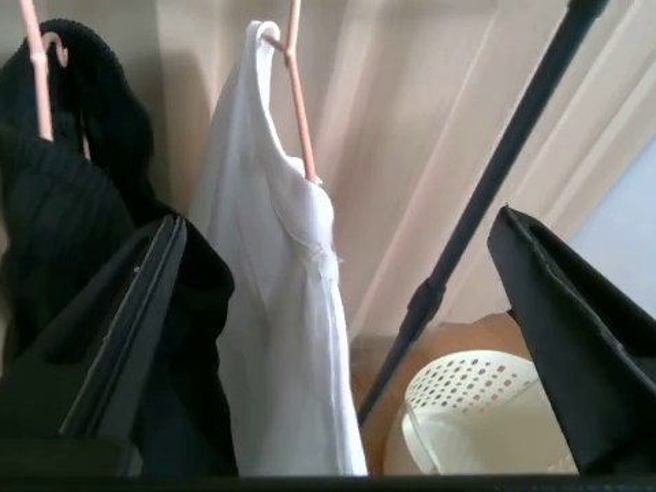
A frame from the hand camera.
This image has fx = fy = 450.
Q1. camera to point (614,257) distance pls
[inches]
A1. It's 45.0 in away.

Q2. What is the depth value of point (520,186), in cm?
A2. I'd say 87.0 cm.

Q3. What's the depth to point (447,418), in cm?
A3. Point (447,418) sits about 113.7 cm away.

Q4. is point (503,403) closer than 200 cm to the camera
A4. Yes.

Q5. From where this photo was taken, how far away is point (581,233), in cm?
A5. Roughly 119.5 cm.

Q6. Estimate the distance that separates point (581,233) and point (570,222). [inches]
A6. Estimated: 4.0 in.

